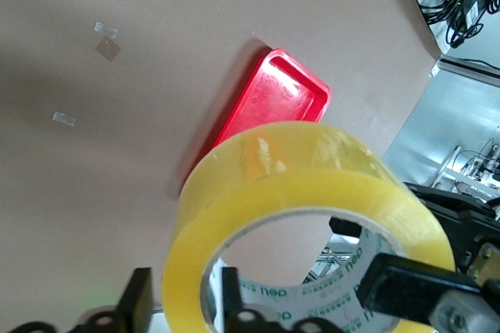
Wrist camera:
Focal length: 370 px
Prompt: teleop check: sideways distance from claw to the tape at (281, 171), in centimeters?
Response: 3.7 centimeters right

